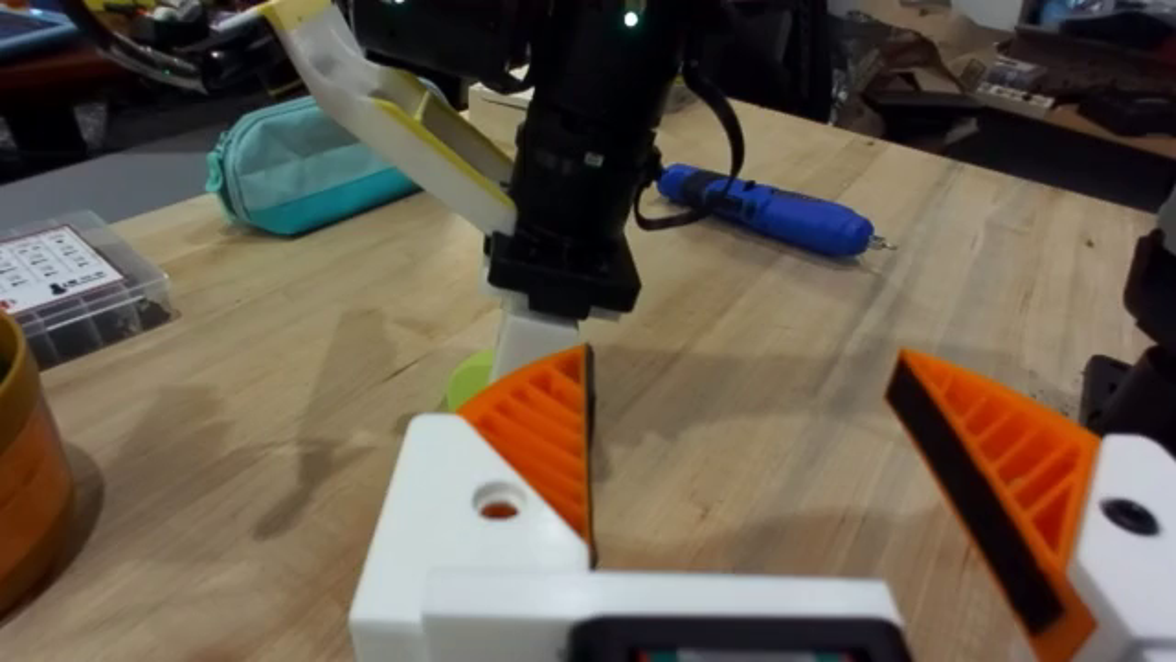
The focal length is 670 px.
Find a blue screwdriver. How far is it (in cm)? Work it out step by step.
Location: (763, 206)
Edges: (758, 235), (771, 187)
Size in the image = sqrt((771 - 758)^2 + (235 - 187)^2) = 50 px
True size: about 4.5 cm
Depth = focal length * true size / size in the image = 670 * 4.5 / 50 = 60.3 cm
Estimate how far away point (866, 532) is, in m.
0.358
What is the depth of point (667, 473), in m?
0.380
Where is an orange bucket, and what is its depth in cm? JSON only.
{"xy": [28, 480], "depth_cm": 27.5}
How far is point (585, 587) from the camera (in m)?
0.088
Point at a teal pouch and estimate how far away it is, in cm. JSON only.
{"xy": [304, 155], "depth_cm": 54.6}
